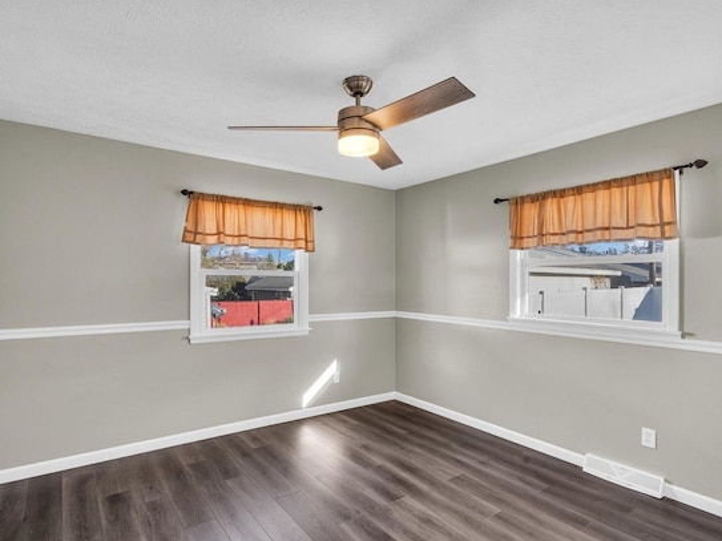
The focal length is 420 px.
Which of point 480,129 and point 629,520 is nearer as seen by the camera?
point 629,520

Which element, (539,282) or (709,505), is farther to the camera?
(539,282)

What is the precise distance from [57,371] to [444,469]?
9.53ft

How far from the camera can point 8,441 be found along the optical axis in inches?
107

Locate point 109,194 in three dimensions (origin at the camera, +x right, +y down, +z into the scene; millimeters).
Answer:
(-1944, -585, 3142)

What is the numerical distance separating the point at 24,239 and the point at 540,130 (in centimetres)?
379

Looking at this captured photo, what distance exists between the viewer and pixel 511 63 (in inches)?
87.0

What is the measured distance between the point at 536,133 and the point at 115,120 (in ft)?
10.0

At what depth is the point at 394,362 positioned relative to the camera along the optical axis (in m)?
4.89

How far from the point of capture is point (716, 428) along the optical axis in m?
2.62

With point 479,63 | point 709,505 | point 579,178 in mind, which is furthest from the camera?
point 579,178

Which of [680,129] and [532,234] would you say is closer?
[680,129]

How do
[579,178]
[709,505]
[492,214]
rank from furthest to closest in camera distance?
[492,214], [579,178], [709,505]

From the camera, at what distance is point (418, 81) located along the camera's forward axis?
7.77ft

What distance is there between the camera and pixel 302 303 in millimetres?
4180

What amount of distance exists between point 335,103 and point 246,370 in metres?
2.46

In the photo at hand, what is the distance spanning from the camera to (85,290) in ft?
9.94

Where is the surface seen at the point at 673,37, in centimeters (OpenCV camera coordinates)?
(142, -106, 199)

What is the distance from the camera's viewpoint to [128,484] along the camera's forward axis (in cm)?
275

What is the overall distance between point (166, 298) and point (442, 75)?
104 inches

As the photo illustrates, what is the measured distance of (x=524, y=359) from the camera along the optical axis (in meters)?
3.62

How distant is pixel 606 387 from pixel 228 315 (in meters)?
3.09

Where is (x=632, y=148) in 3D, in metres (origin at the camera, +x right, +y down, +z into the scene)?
(1.87, -0.85, 3.01)
